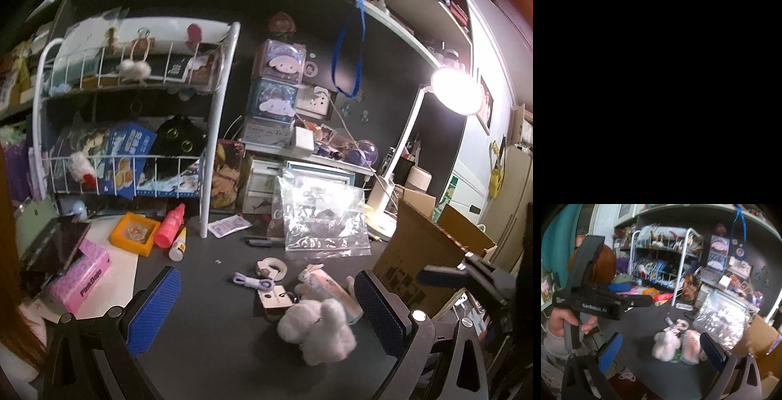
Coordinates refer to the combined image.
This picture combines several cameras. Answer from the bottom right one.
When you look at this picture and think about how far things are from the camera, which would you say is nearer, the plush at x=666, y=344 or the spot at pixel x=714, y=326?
plush at x=666, y=344
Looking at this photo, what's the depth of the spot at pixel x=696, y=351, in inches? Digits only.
8.6
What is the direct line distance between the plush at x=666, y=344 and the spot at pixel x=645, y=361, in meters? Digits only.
0.082
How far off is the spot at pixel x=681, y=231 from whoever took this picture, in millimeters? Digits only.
278
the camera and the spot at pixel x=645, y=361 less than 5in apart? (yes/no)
No
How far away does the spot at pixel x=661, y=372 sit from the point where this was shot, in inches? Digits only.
7.4
